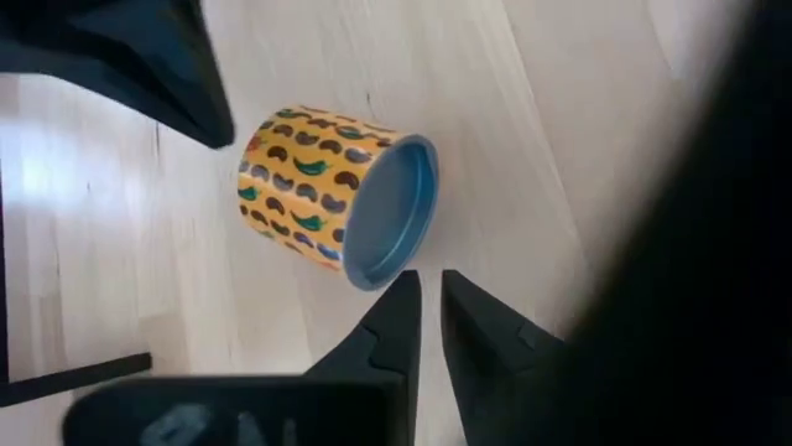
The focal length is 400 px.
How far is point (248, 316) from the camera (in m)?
0.235
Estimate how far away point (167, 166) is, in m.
0.282
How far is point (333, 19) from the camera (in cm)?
22.4
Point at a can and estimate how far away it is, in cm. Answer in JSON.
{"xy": [337, 187], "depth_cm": 13.5}
